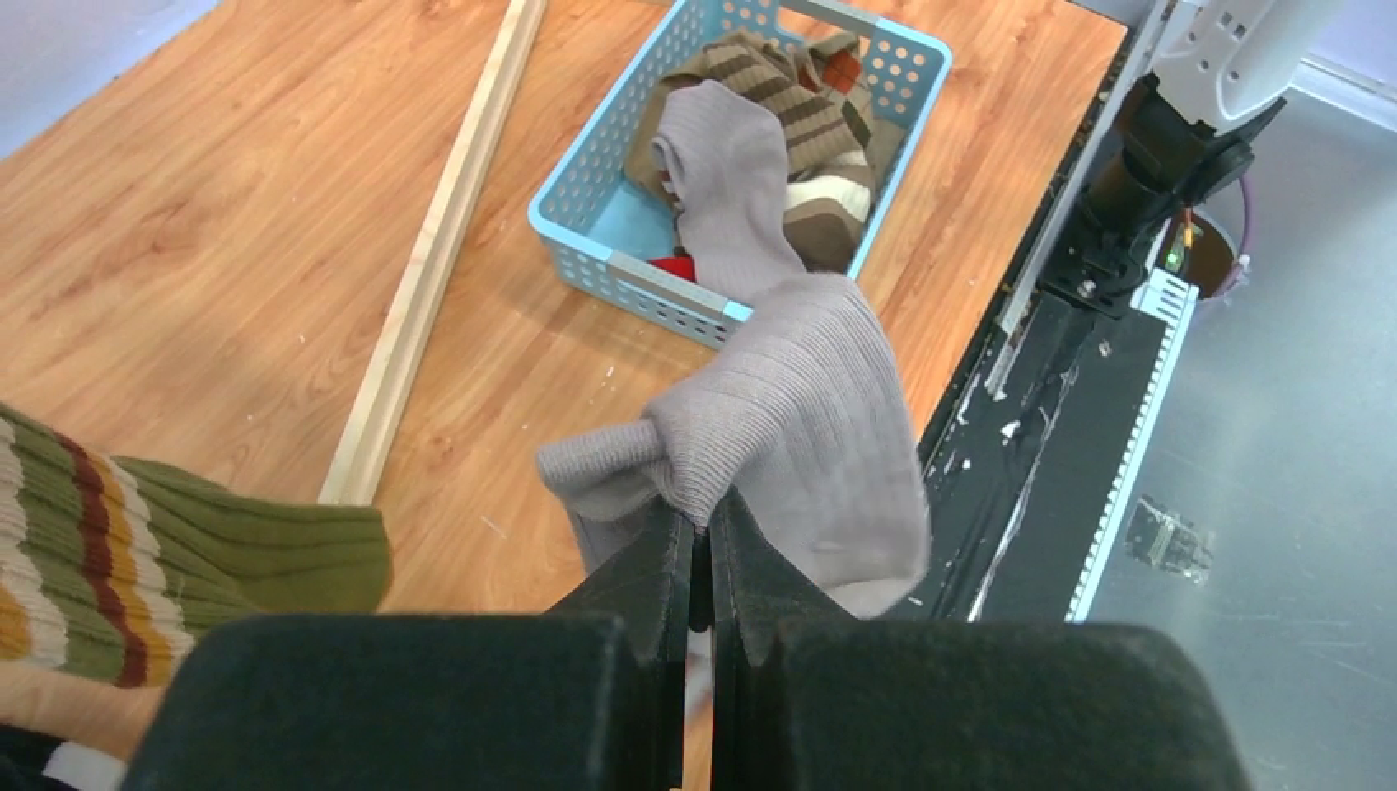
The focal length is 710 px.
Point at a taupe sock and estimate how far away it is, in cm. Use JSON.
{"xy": [720, 144], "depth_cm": 49.3}
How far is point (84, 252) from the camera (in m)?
0.514
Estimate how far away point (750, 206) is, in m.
0.484
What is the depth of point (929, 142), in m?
0.612
